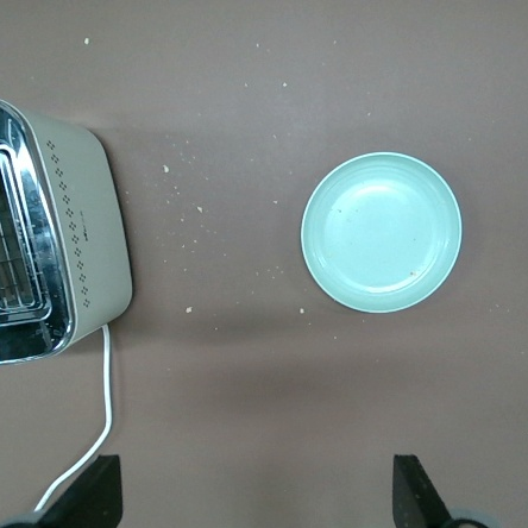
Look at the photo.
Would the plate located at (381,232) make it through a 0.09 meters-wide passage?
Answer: no
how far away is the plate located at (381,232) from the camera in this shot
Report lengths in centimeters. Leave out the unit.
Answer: 58.8
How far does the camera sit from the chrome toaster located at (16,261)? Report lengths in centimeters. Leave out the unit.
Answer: 45.3
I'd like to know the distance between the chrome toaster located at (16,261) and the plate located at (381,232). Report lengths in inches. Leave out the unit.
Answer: 16.3
